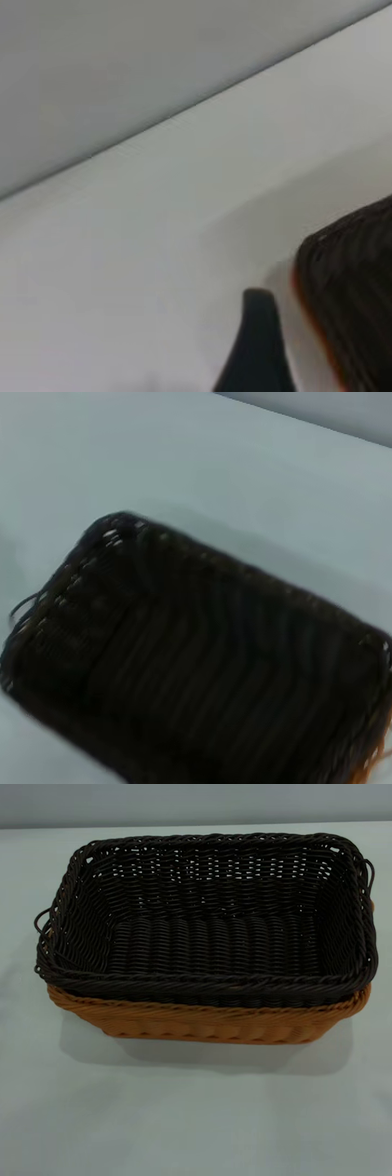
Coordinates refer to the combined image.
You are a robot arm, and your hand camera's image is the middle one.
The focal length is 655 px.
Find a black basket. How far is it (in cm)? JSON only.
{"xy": [212, 684], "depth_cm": 64.1}
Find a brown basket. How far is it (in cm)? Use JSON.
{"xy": [363, 774], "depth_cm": 51.3}
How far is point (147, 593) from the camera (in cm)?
68.9
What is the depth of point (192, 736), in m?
0.627
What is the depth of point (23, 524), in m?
0.806
